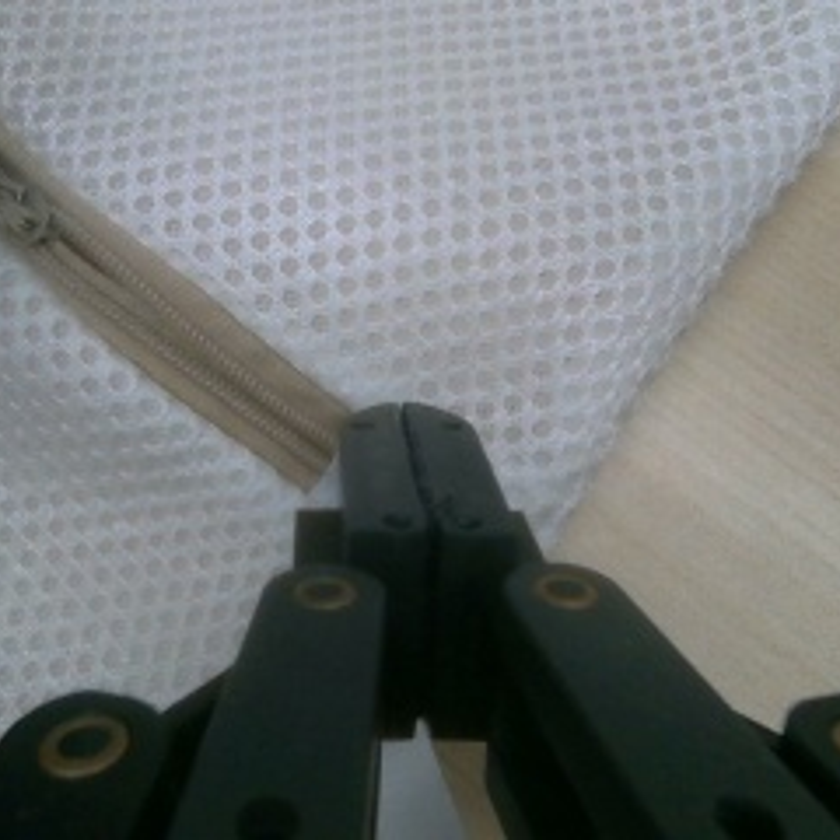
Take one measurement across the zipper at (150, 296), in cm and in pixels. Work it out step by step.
Physical size ~ 1.7 cm
Opposite edges: (109, 346), (174, 267)
Size in the image = sqrt((174 - 109)**2 + (346 - 267)**2) = 102 px
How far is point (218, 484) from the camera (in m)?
0.101
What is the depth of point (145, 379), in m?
0.104
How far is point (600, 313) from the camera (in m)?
0.113
